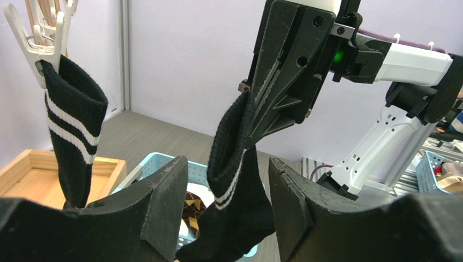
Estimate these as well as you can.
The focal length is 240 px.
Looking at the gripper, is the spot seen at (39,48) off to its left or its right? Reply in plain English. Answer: Left!
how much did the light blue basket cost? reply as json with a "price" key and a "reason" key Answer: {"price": null, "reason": "can't tell the price from the photo"}
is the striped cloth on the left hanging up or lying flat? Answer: it's hanging up from a white rack.
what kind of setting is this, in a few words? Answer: indoor robot workspace with pale walls
